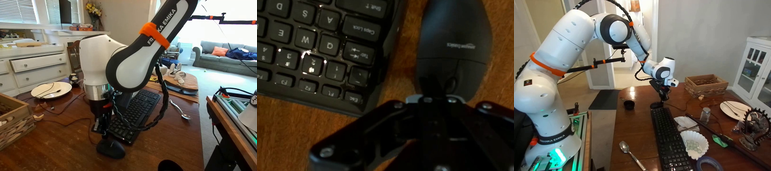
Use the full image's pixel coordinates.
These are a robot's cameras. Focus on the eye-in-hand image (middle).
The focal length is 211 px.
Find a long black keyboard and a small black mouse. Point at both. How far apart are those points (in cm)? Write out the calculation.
Long black keyboard: pixel (329, 18), depth ≈ 16.2 cm
Small black mouse: pixel (455, 22), depth ≈ 16.3 cm
Difference across the image ≈ 9.7 cm
Depth difference = 16.3 − 16.2 = 0.1 cm
Straight-line distance = √(difference across the image² + depth difference²) = √(9.7² + 0.1²) = 9.7 cm
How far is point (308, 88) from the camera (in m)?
0.170
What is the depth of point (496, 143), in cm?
8.4
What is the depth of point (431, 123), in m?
0.098
